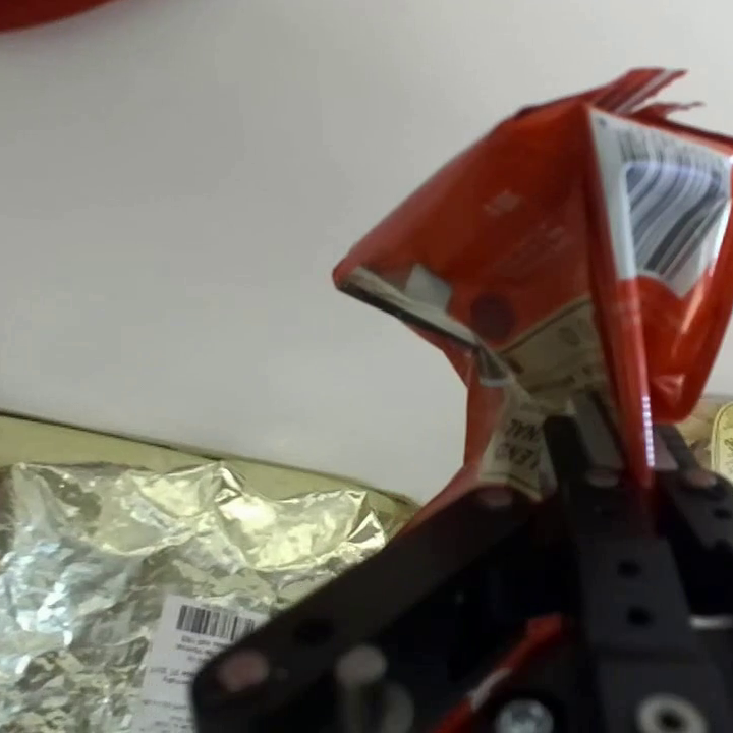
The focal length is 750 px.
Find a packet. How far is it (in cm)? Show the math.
Position in the image: (565, 266)
Edges: (514, 114), (648, 459)
Apparent span = sqrt((648 - 514)^2 + (459 - 114)^2) = 370 px
Physical span ≈ 6.8 cm
Depth = focal length * physical span / apparent span = 750 * 6.8 / 370 = 13.8 cm
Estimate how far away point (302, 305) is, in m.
0.362
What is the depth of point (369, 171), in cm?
31.3
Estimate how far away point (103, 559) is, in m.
0.395
